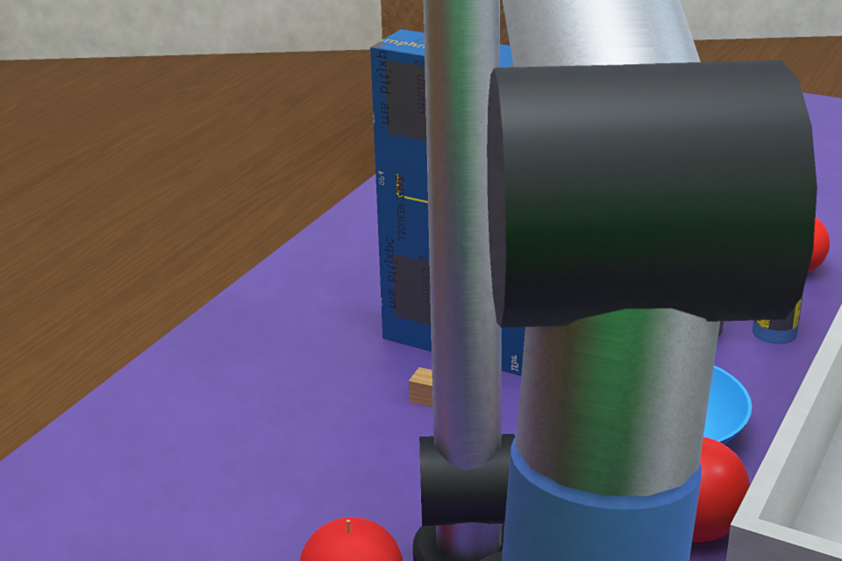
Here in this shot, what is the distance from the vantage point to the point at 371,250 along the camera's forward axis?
4.590 ft

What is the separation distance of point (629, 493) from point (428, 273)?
34.05 inches

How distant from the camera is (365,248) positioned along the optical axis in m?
1.403

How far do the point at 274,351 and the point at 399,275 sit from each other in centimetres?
14.6

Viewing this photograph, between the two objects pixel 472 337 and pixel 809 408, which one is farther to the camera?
pixel 809 408

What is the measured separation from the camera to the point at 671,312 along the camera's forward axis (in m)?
0.290

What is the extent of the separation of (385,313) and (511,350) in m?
0.135

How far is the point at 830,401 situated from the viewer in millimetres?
1003

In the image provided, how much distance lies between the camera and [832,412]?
1033 mm

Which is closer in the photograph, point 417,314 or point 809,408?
point 809,408

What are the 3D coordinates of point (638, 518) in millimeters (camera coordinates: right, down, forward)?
(54, 59, 309)

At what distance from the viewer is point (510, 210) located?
273mm

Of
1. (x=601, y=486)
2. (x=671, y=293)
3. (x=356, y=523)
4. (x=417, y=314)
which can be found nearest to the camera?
(x=671, y=293)

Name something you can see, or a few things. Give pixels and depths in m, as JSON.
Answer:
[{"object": "cube", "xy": [421, 387], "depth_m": 1.125}]

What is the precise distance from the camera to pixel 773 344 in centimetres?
121.0

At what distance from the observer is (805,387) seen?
3.064ft

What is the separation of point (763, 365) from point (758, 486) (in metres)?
0.362

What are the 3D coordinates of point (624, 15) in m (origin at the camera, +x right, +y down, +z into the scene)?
(0.051, -0.066, 0.313)
